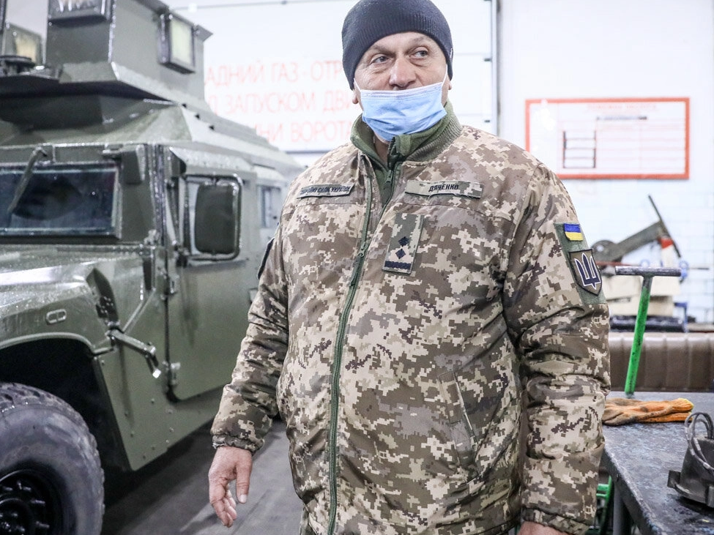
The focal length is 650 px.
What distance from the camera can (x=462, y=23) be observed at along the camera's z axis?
21.1 ft

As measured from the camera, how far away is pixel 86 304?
2472mm

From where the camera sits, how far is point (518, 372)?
1.30 m

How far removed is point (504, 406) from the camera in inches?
49.5

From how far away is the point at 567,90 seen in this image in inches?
253

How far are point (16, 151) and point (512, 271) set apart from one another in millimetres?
2539

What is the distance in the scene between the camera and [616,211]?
638 centimetres

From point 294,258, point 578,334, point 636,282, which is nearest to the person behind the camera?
point 578,334

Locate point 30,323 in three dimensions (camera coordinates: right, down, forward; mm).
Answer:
(-1123, 192, 2215)

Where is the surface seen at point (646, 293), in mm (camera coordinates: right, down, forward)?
(966, 83, 2184)

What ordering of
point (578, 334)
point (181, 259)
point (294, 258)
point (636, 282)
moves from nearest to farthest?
1. point (578, 334)
2. point (294, 258)
3. point (181, 259)
4. point (636, 282)

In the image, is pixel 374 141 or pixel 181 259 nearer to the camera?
pixel 374 141

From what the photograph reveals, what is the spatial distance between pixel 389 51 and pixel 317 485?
2.97ft

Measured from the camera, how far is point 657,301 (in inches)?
238

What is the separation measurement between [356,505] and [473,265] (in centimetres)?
51

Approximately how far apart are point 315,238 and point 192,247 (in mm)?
1872

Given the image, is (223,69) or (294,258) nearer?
(294,258)

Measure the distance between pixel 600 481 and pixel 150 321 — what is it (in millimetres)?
2121

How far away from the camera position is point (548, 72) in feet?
21.1

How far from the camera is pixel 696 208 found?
631cm

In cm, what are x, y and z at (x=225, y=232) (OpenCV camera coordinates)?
(-56, -15, 275)

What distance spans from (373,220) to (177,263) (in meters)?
1.92
